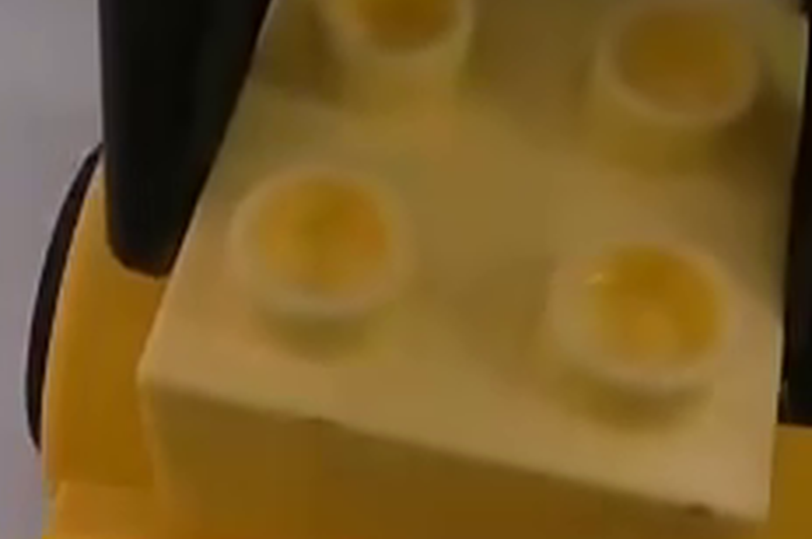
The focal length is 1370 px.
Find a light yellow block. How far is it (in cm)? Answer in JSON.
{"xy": [463, 348], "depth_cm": 7.2}
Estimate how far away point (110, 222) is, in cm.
8.1
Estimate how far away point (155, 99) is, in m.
0.075
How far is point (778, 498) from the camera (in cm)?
8.6
